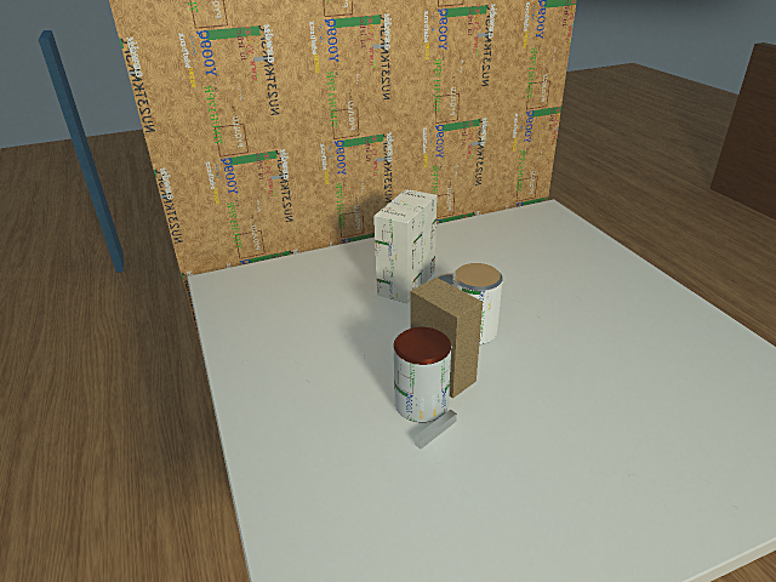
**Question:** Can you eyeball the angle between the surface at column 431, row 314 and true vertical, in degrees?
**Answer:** 0°

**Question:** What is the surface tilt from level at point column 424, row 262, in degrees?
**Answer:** 90°

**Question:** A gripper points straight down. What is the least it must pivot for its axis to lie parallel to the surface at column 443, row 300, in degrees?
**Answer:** 89°

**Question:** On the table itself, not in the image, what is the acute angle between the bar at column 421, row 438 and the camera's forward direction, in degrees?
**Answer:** 48°

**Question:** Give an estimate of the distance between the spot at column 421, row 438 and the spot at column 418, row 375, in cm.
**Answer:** 8.2 centimetres

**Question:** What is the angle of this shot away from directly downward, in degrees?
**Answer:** 56°

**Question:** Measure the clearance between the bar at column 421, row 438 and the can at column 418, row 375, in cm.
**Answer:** 0.6 centimetres

